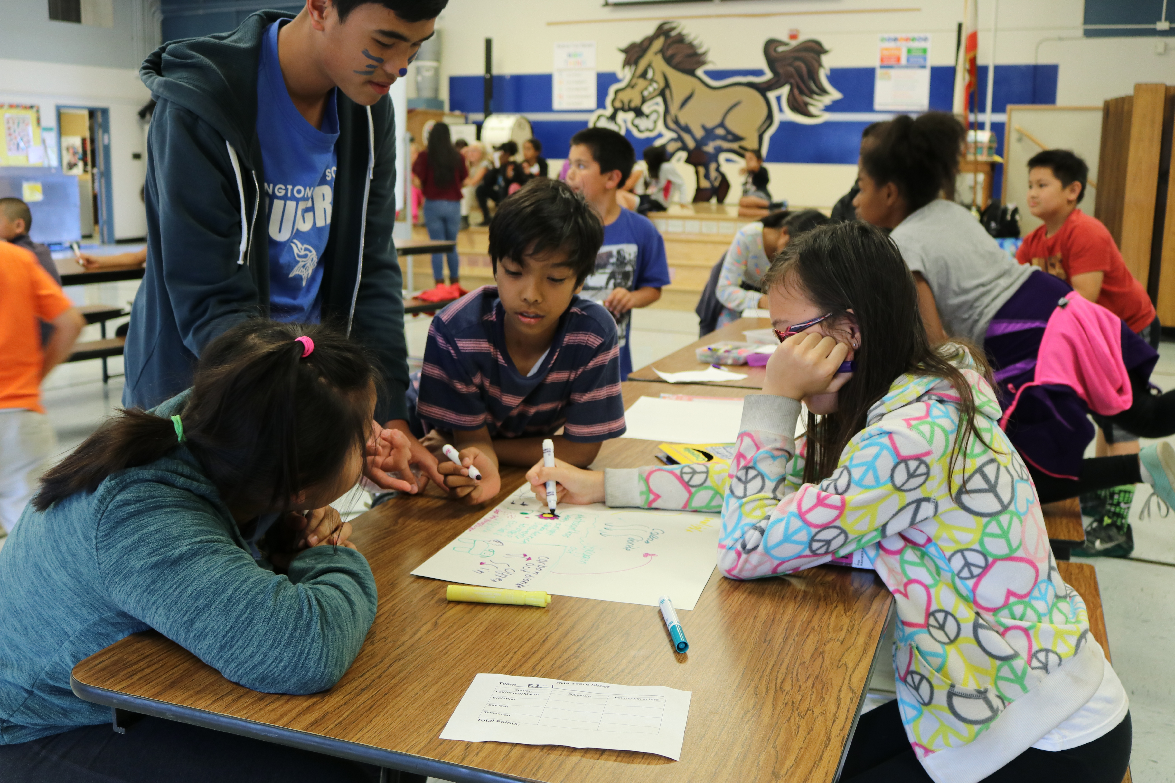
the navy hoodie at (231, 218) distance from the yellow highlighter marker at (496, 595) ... 0.7 meters
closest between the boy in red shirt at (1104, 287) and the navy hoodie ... The navy hoodie
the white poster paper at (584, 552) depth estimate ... 1.9 meters
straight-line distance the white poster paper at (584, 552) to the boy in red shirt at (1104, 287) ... 3.1 meters
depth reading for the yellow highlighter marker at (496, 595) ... 1.7 meters
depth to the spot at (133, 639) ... 1.6 meters
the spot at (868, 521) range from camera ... 1.7 meters
